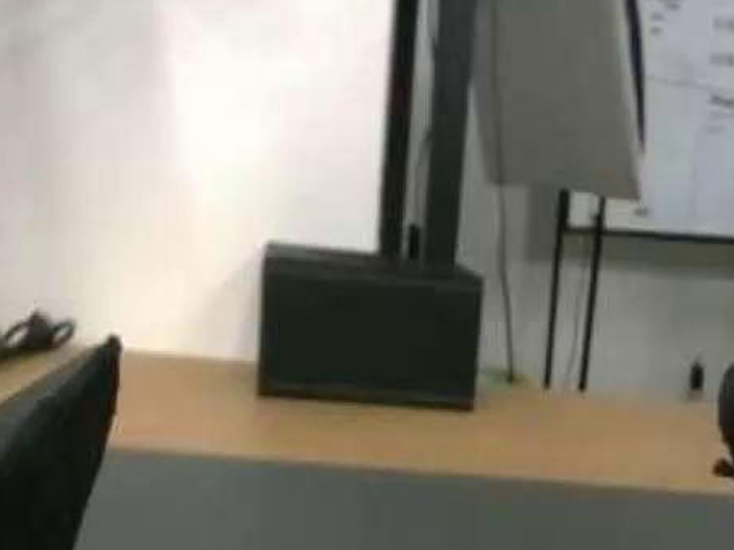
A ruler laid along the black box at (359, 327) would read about 20.0cm.
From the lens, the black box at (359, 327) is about 71.7cm away.
